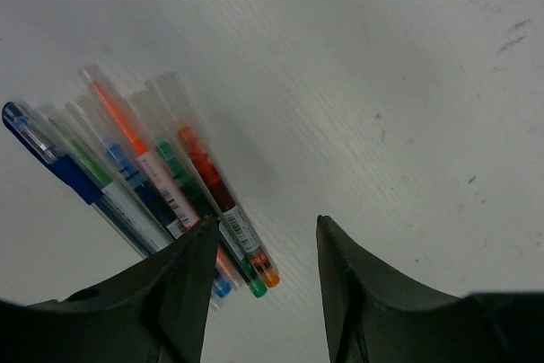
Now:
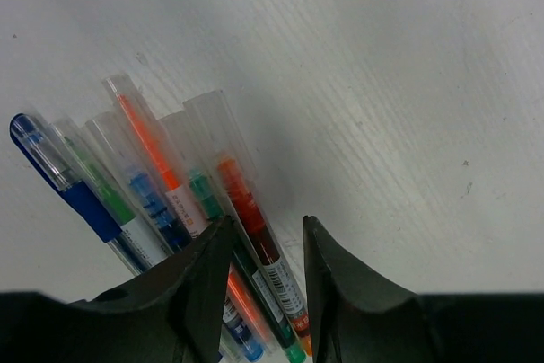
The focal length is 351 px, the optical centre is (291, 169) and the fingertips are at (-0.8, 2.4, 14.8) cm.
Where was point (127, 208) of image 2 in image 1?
[105, 175]
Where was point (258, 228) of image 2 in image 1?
[215, 181]
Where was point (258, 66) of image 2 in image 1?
[203, 50]
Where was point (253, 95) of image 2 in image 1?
[201, 74]
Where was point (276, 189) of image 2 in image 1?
[227, 149]
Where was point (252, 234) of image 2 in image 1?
[210, 187]
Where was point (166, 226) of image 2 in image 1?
[139, 186]
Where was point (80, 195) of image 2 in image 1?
[65, 166]
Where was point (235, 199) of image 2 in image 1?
[194, 158]
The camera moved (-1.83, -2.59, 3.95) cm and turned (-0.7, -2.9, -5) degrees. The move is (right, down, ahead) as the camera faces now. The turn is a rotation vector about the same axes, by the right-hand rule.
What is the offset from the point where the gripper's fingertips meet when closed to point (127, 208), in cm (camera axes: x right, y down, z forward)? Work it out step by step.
Same point in image 1: (105, 175)
Lens distortion: small
Without the rotation = (105, 175) rotated by (0.7, 2.9, 5) degrees = (127, 156)
Parallax in y = 156 - 208 = -52 px
Pixels from centre = 156 - 169 = -13 px
Depth = (focal length × move down - pixels from centre × move ahead) / parallax = (351 × (-2.59) - (-13) × 3.95) / (-52) = (-909.09 - (-51.35)) / (-52) = -857.74 / (-52) = 16.5 cm
Right of the camera = (x - centre x) × depth / focal length = (127 - 291) × 16.5 / 351 = -7.7 cm
Down from the camera = (y - centre y) × depth / focal length = (208 - 169) × 16.5 / 351 = 1.8 cm
From the fingertips = (right, down, depth) - fingertips = (-7.7, 1.8, 16.5) - (-0.8, 2.4, 14.8) = (-6.9, -0.6, 1.7) cm
Between the fingers? no
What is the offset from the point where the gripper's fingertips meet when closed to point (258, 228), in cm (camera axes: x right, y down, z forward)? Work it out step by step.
Same point in image 1: (215, 181)
Lens distortion: small
Without the rotation = (215, 181) rotated by (0.7, 2.9, 5) degrees = (233, 171)
Parallax in y = 171 - 228 = -57 px
Pixels from centre = 171 - 169 = 2 px
Depth = (focal length × move down - pixels from centre × move ahead) / parallax = (351 × (-2.59) - 2 × 3.95) / (-57) = (-909.09 - 7.9) / (-57) = -916.99 / (-57) = 16.1 cm
Right of the camera = (x - centre x) × depth / focal length = (258 - 291) × 16.1 / 351 = -1.5 cm
Down from the camera = (y - centre y) × depth / focal length = (228 - 169) × 16.1 / 351 = 2.7 cm
From the fingertips = (right, down, depth) - fingertips = (-1.5, 2.7, 16.1) - (-0.8, 2.4, 14.8) = (-0.7, 0.3, 1.3) cm
Between the fingers? maybe
